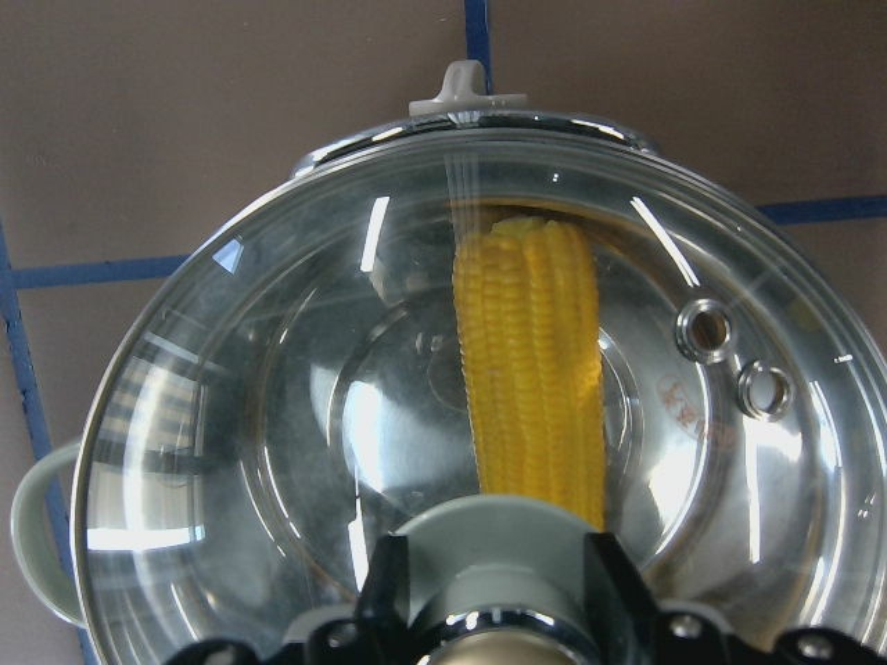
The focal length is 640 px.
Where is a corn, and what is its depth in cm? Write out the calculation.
Position in the image: (524, 284)
Edges: (465, 378), (601, 371)
Size in the image = sqrt((601 - 465)**2 + (378 - 371)**2) = 136 px
Actual size ~ 4.8 cm
Distance = focal length * actual size / size in the image = 640 * 4.8 / 136 = 22.6 cm
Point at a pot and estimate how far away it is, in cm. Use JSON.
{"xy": [279, 416], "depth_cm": 26.1}
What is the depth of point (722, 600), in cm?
24.0
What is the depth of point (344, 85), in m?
0.286
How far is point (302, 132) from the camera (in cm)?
29.1
